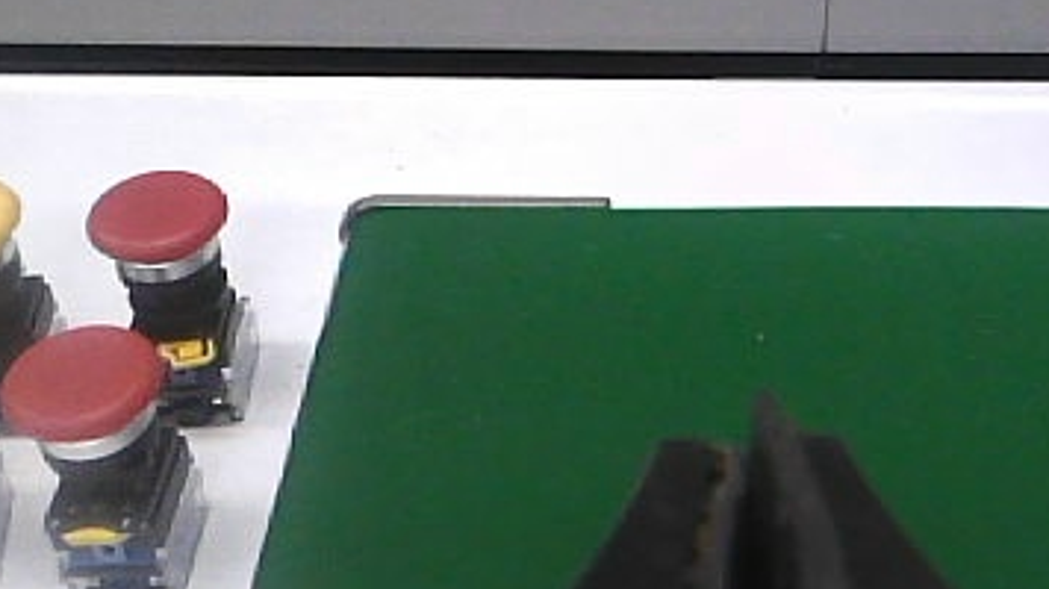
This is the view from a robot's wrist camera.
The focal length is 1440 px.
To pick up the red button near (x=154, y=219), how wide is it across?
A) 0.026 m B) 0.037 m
B
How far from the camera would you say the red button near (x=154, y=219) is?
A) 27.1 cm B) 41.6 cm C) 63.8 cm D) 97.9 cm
B
